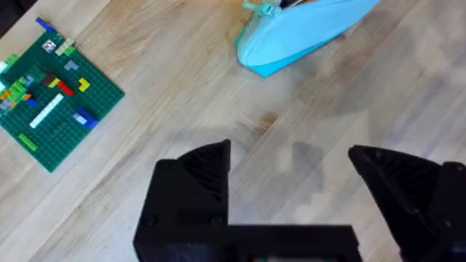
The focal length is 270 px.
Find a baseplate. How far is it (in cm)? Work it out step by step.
Pixel: (59, 134)
Edge pixels: (13, 136), (86, 60)
Span in pixels = √((86 - 13)² + (136 - 60)²) = 105 px
Actual span ≈ 15.8 cm
Depth = focal length · actual span / span in pixels = 270 · 15.8 / 105 = 40.6 cm
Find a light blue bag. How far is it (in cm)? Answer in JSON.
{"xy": [285, 32], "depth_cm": 34.3}
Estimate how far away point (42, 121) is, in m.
0.40
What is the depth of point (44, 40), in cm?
41.2
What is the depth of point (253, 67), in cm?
38.5
